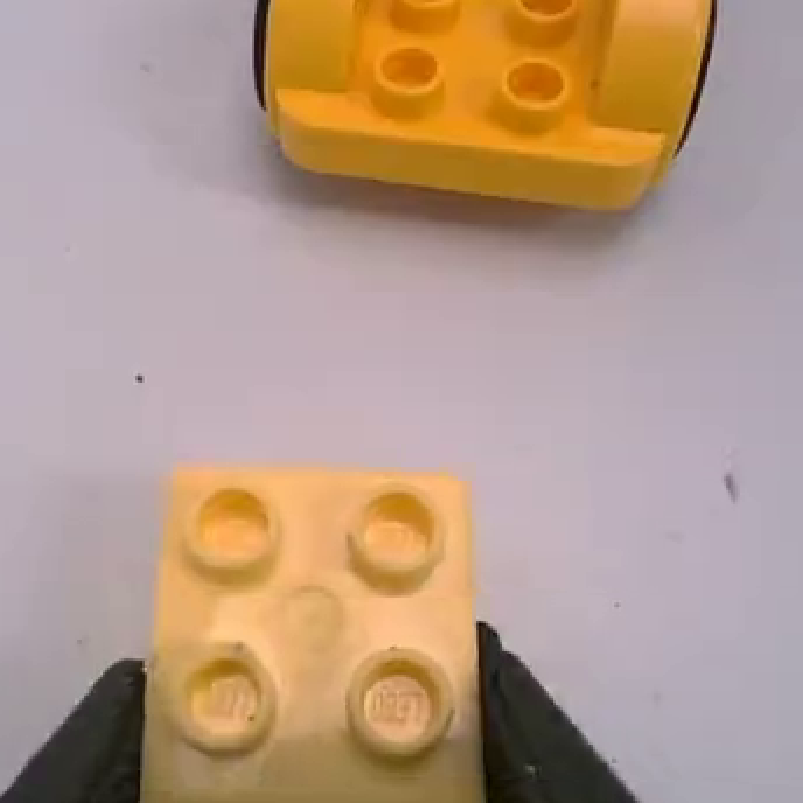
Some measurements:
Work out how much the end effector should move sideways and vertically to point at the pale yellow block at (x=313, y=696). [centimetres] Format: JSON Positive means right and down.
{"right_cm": 0.0, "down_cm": -0.8}
